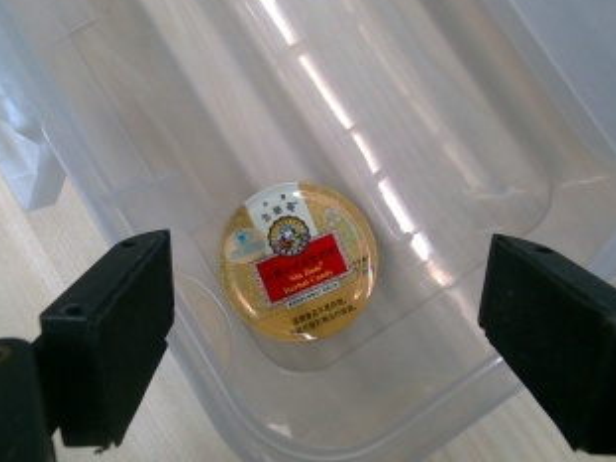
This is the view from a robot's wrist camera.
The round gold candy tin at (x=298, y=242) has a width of 68 mm.
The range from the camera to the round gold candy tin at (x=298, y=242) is 186 mm.
